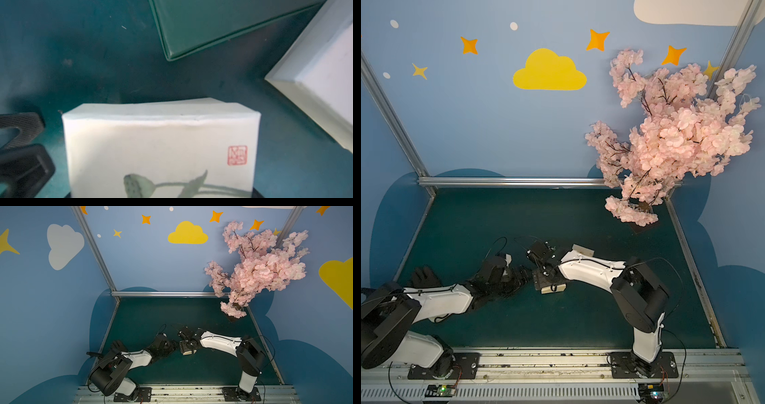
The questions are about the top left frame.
is the closed green box at pixel (225, 5) left of the jaws
Return a boolean.
False
You're looking through the wrist camera. How would you move to aim straight at the lift-off lid box at pixel (159, 148), in millimetres?
The in-plane displacement between the gripper axis and the lift-off lid box at pixel (159, 148) amounts to 0mm to the right and 38mm up.
wrist camera vertical offset from the gripper's centerline to the closed green box at pixel (225, 5)
(in millimetres)
In the wrist camera image, the vertical offset of the closed green box at pixel (225, 5) from the gripper's pointing line is 94mm up.
